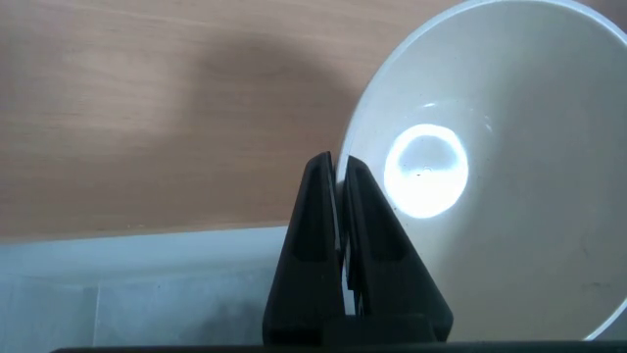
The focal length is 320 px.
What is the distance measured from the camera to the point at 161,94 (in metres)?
0.196

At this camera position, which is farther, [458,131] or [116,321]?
[116,321]

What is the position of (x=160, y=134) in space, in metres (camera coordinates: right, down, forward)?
(-0.092, -0.028, 0.191)

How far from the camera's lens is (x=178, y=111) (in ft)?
0.648

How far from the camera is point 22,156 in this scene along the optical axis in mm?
166

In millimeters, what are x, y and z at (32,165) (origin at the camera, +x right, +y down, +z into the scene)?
(-148, -9, 167)

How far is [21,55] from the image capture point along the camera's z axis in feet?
0.589

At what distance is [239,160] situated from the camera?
208 mm

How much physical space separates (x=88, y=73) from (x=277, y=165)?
125 millimetres

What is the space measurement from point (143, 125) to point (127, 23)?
73 millimetres

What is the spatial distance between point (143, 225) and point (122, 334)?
76.9 cm

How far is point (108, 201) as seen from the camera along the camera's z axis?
0.182m

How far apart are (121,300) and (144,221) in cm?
75.5

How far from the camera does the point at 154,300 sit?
0.811 metres

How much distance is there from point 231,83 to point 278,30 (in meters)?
0.058

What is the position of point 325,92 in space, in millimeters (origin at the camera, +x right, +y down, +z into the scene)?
(10, -67, 241)

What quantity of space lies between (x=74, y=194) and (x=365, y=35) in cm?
23.2

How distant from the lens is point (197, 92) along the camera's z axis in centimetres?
20.5

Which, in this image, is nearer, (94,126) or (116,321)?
(94,126)

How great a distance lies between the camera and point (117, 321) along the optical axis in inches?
30.42
